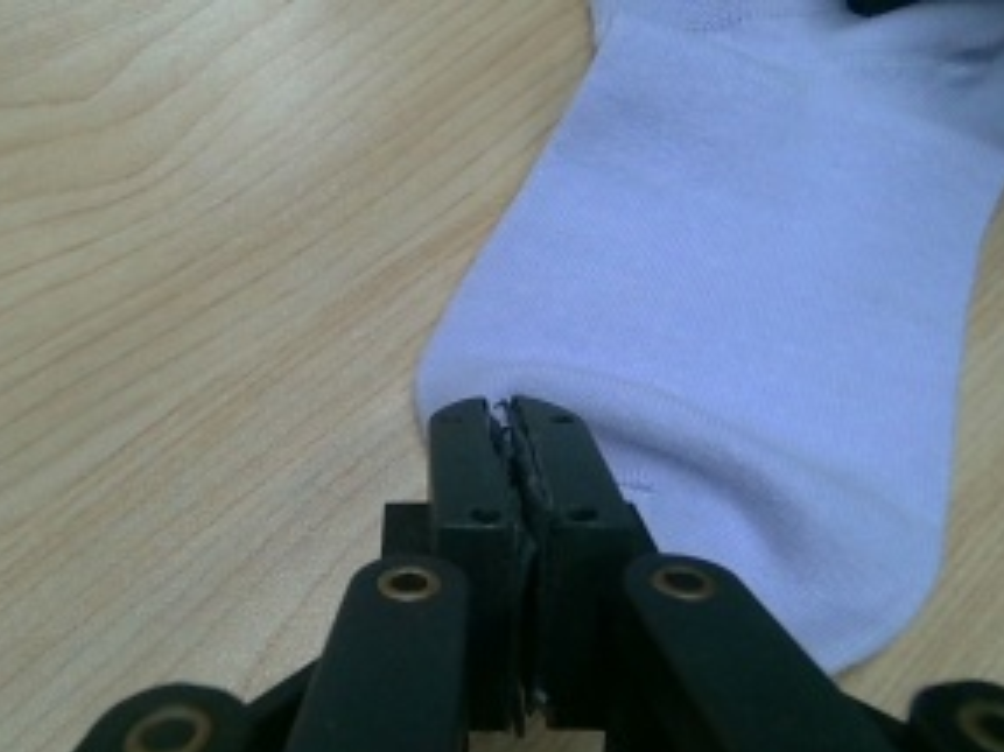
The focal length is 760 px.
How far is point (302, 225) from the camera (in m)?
0.139
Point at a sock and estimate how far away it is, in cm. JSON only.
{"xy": [760, 264], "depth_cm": 13.6}
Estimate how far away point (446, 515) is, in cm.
7.7
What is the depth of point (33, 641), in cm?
10.3
